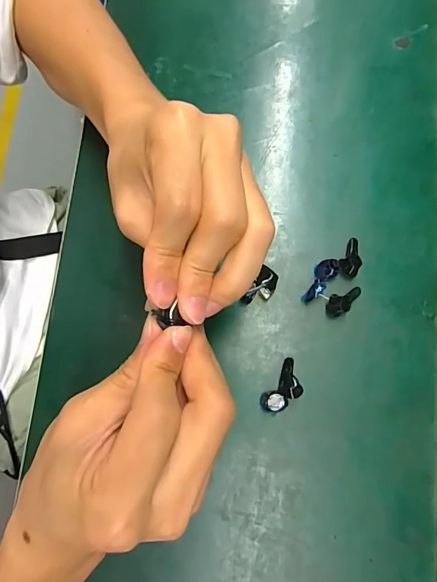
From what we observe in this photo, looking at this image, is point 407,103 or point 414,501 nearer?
point 414,501

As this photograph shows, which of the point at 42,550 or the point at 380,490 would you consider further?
the point at 380,490

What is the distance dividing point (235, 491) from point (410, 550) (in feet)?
0.410

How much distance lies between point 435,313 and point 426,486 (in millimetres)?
123

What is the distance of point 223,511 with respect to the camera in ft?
0.904

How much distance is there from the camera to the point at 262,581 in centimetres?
26.7

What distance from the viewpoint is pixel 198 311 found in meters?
0.180

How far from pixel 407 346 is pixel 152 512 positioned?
22.1 cm

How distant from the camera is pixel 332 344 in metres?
0.297

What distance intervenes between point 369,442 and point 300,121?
0.849 ft

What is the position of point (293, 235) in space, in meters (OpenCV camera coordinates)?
(0.060, -0.043, 0.317)

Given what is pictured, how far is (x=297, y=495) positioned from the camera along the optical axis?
0.278 m

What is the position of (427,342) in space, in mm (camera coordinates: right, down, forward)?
(156, 38, 294)

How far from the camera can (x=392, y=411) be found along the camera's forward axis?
0.924 ft

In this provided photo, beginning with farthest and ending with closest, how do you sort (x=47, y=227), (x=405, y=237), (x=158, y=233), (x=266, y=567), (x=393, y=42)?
1. (x=47, y=227)
2. (x=393, y=42)
3. (x=405, y=237)
4. (x=266, y=567)
5. (x=158, y=233)

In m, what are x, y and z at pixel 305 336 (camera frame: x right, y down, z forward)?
(0.065, 0.034, 0.300)

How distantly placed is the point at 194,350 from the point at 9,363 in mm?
345

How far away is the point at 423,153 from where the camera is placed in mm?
328

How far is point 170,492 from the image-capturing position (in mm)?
157

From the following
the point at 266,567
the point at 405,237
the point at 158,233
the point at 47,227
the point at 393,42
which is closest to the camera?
the point at 158,233

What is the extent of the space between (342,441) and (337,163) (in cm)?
21.6

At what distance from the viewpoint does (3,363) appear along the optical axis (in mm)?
439

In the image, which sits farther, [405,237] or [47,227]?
[47,227]
